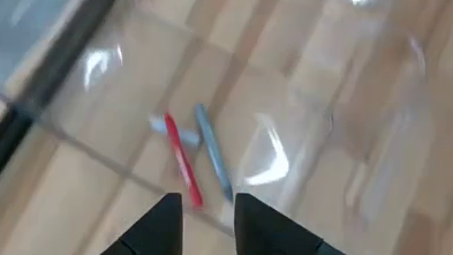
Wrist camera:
Prompt: How far must you still advance to be level with the red crayon located at [194, 192]? Round it.
Response: ~0.18 meters

Prompt: Is the gripper lined up with the red crayon located at [194, 192] to within 0.042 meters? Answer yes or no.
Response: no

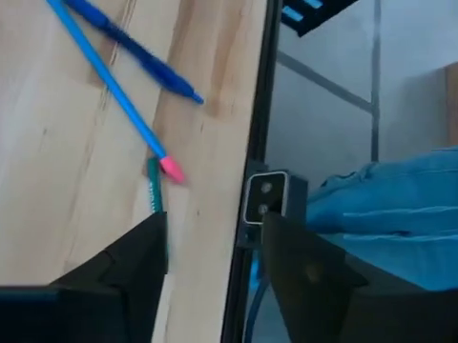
Prompt: How far must you still advance to be level with the pink eraser cap located at [172, 168]? Round it.
Response: ~0.13 meters

Prompt: Is the gripper lined up with the pink eraser cap located at [172, 168] to within 0.02 meters? Answer yes or no.
Response: no

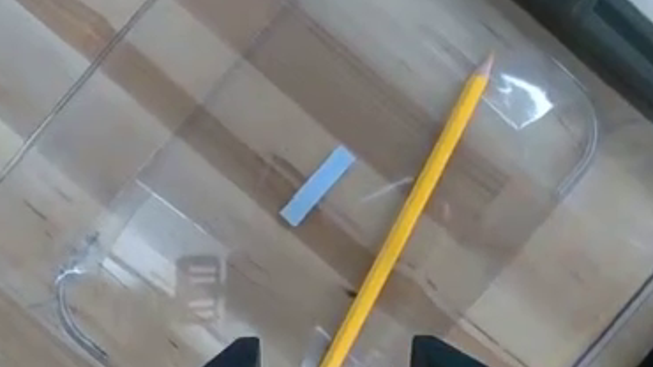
Prompt: How far must you still advance to be level with the yellow pencil located at [479, 82]? Round it.
Response: ~0.17 meters

